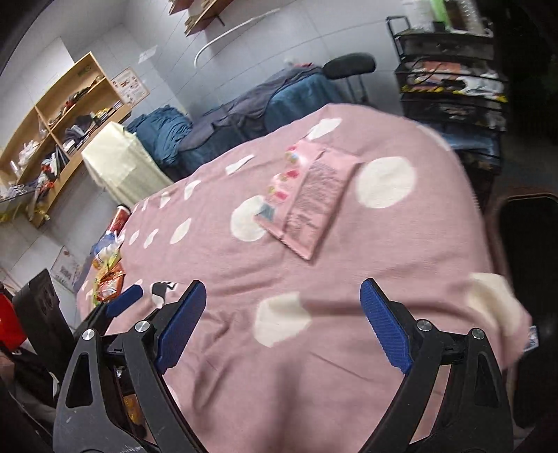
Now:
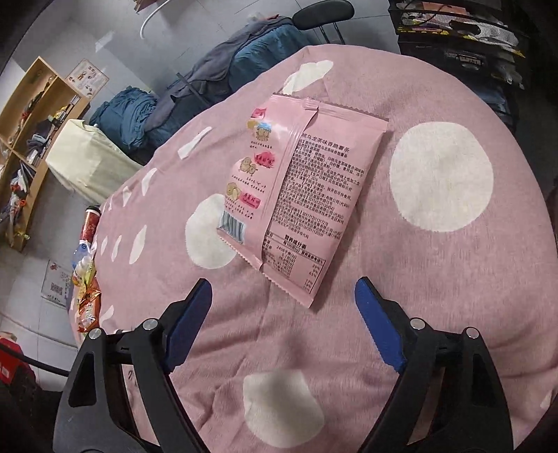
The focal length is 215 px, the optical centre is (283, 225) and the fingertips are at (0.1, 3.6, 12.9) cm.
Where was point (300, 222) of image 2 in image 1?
[308, 207]
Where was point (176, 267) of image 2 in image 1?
[220, 240]
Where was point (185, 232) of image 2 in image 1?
[231, 218]
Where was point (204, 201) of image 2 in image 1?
[248, 200]
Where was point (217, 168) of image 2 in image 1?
[259, 180]
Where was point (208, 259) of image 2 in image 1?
[246, 235]
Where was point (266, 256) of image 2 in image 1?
[286, 227]
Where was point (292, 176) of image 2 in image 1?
[306, 183]
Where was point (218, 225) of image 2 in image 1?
[257, 213]
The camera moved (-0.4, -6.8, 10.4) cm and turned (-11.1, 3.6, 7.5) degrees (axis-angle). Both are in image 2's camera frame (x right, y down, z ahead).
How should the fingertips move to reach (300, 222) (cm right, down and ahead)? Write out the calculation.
In image 1: (308, 207)
Lens distortion: small
Corrected for the turn = (308, 207) rotated by (11.1, -3.6, -7.5) degrees = (290, 162)
Parallax in y = 162 − 222 = -60 px
Pixels from centre = 162 − 225 = -63 px
Depth = (focal length × move down − pixels from centre × move ahead) ÷ parallax = (215 × (-6.8) − (-63) × 10.4) ÷ (-60) = (-1462 − (-655.2)) ÷ (-60) = -806.8 ÷ (-60) = 13.4 cm
Right of the camera = (x − centre x) × depth ÷ focal length = (300 − 283) × 13.4 ÷ 215 = 1.1 cm
Down from the camera = (y − centre y) × depth ÷ focal length = (222 − 225) × 13.4 ÷ 215 = -0.2 cm
Offset = (right, down, depth) − fingertips = (1.1, -0.2, 13.4) − (0.1, 3.6, 12.9) = (1.0, -3.8, 0.5) cm
Would the fingertips close on that exact spot? no
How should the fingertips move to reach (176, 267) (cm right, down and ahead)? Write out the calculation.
In image 1: (220, 240)
Lens distortion: noticeable, but triangulation still works here
Corrected for the turn = (220, 240) rotated by (11.1, -3.6, -7.5) degrees = (205, 207)
Parallax in y = 207 − 267 = -60 px
Pixels from centre = 207 − 225 = -18 px
Depth = (focal length × move down − pixels from centre × move ahead) ÷ parallax = (215 × (-6.8) − (-18) × 10.4) ÷ (-60) = (-1462 − (-187.2)) ÷ (-60) = -1274.8 ÷ (-60) = 21.2 cm
Right of the camera ≈ -11.6 cm
Down from the camera ≈ 4.7 cm
Offset = (right, down, depth) − fingertips = (-11.6, 4.7, 21.2) − (0.1, 3.6, 12.9) = (-11.7, 1.1, 8.3) cm
Would the fingertips close on that exact spot? no
